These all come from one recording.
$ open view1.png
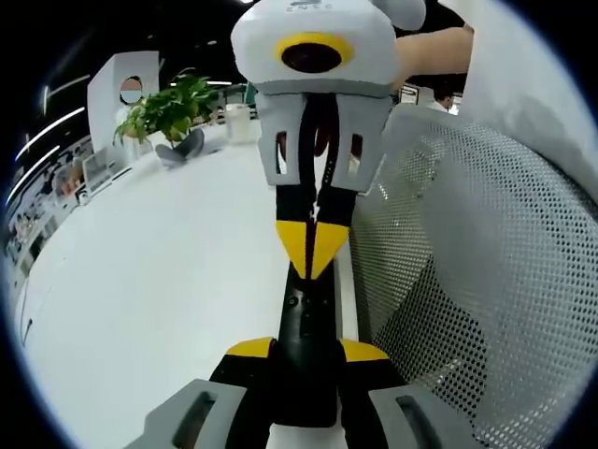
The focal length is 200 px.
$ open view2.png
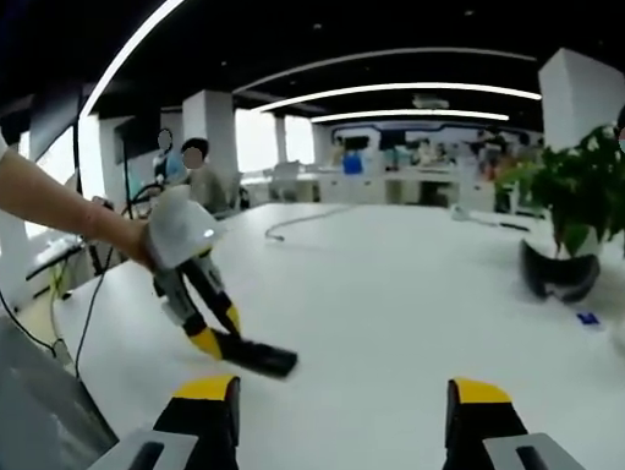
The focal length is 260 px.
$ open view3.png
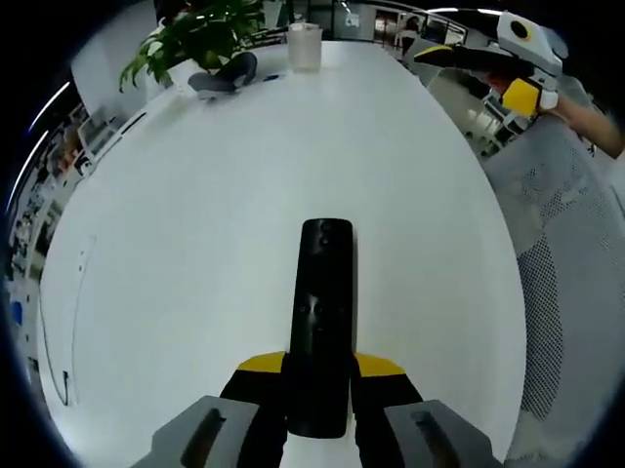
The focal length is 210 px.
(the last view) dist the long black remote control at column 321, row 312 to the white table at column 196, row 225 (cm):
15
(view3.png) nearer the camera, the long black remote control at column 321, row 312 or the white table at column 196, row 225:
long black remote control
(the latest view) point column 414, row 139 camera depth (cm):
23
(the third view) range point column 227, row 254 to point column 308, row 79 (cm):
41
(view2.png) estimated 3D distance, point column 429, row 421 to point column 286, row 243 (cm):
59
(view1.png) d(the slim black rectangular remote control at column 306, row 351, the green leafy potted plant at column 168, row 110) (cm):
69
